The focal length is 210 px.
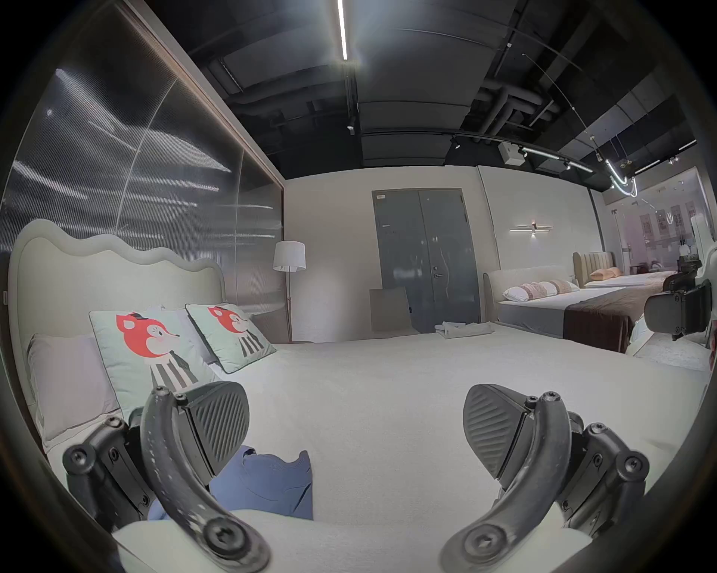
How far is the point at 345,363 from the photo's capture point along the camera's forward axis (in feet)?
2.865

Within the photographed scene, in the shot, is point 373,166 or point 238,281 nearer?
point 238,281

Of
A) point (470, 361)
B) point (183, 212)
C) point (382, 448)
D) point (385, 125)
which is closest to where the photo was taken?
point (382, 448)

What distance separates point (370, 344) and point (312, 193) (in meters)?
2.667

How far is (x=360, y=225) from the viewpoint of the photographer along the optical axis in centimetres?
296.6

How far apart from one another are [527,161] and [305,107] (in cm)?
427.3

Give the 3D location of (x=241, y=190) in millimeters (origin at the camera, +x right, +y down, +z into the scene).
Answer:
(-1251, -1022, 1897)

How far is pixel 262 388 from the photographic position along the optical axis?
632 mm

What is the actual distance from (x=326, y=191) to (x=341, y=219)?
1.818 ft

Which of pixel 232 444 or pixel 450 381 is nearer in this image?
pixel 232 444

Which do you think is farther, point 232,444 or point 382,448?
point 382,448

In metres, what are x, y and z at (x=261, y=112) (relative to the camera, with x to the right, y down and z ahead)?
(-1.473, -2.632, 2.285)

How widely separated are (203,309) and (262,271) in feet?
4.873

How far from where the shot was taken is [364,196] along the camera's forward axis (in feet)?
9.802

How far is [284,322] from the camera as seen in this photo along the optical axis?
2.702 metres

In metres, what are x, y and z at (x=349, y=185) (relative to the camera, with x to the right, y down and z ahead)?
(-0.149, -1.534, 3.006)

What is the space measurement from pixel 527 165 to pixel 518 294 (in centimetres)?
287.8

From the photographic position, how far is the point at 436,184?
2.956 metres

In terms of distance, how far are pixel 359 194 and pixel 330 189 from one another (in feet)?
1.463

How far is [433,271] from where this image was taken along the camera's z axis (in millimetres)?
2898

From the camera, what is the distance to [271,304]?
242.7 centimetres

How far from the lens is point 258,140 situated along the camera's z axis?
2970mm

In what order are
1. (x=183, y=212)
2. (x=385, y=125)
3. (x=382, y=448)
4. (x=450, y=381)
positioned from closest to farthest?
(x=382, y=448), (x=450, y=381), (x=183, y=212), (x=385, y=125)
